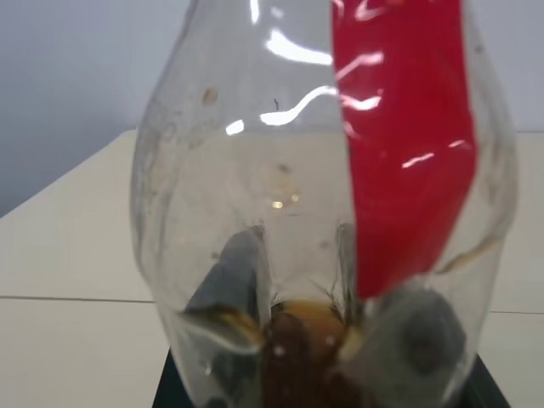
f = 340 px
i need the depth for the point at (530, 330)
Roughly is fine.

20 cm

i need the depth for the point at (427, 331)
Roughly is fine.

7 cm

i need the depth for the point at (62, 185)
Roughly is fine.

39 cm

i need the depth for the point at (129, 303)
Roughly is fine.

22 cm

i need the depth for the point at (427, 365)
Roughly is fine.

6 cm

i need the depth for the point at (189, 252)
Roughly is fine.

18 cm

